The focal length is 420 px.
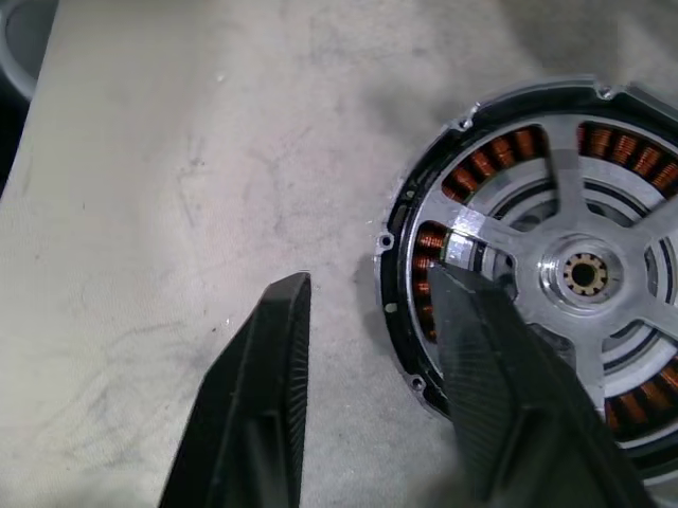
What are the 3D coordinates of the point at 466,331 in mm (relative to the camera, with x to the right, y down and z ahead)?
(24, 14, 75)

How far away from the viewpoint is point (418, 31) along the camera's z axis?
0.163 m

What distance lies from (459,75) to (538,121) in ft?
0.165

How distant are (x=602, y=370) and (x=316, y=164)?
114 millimetres

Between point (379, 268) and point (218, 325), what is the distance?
0.227 ft

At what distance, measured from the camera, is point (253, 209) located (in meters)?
0.164

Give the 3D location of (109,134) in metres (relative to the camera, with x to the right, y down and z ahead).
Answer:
(-0.096, -0.051, 0.178)

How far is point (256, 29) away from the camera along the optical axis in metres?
0.172

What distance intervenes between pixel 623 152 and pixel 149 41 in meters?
0.187

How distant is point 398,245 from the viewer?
5.02 inches

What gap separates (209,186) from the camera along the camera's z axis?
16.7cm

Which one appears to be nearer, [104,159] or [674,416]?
[674,416]

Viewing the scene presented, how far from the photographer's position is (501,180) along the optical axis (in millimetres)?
118

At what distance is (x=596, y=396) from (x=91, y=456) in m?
0.180

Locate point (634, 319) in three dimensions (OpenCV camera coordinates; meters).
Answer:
(0.083, 0.018, 0.114)

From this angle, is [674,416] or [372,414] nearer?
[674,416]

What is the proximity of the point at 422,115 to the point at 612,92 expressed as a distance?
61 mm

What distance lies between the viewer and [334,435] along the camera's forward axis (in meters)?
0.150

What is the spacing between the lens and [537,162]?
0.118m

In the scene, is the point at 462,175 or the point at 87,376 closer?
the point at 462,175

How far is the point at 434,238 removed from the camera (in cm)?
11.7
